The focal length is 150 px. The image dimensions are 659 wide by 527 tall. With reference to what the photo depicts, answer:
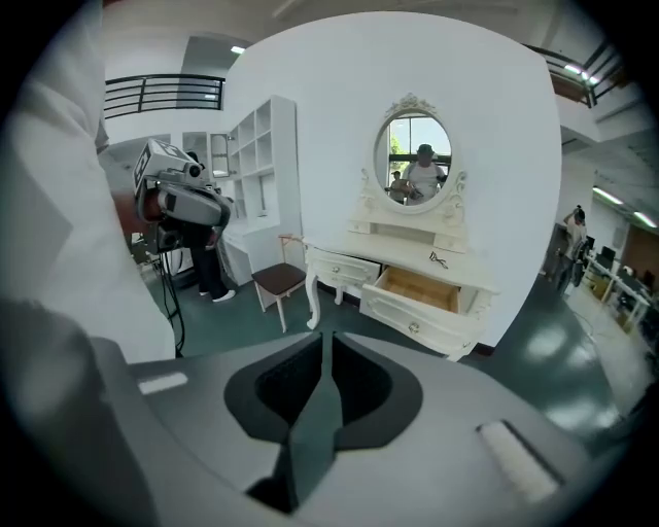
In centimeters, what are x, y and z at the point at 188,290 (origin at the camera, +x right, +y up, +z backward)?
(-188.0, -39.8, -162.4)

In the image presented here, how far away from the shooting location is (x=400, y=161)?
84.2 cm

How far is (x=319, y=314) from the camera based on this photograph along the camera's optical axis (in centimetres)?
120.3

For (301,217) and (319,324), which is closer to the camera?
(319,324)

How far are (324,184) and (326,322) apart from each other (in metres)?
1.18

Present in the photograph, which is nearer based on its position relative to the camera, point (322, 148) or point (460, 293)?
point (460, 293)

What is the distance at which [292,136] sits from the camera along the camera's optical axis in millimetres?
1195

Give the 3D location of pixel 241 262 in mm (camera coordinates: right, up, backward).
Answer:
(-1085, -26, -1741)

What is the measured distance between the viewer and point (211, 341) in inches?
40.99

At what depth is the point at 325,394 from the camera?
770 mm

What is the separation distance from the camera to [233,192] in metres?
1.85

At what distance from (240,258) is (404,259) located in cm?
177.1

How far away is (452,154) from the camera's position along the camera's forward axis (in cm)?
61.2

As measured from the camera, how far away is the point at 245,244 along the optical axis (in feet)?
3.76

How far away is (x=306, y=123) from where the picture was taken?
1.11 metres

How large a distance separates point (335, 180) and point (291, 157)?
52.1cm

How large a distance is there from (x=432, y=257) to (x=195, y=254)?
2039 mm

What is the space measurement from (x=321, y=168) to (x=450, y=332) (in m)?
1.35

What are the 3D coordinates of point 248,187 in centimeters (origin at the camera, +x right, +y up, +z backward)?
(-99.0, 88.2, -165.2)

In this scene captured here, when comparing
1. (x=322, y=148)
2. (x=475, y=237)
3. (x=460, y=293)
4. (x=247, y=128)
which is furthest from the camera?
(x=247, y=128)

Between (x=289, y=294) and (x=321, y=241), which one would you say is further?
(x=289, y=294)

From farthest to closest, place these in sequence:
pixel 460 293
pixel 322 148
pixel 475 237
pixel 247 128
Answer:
pixel 247 128, pixel 322 148, pixel 475 237, pixel 460 293

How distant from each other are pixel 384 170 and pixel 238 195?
180.3 centimetres
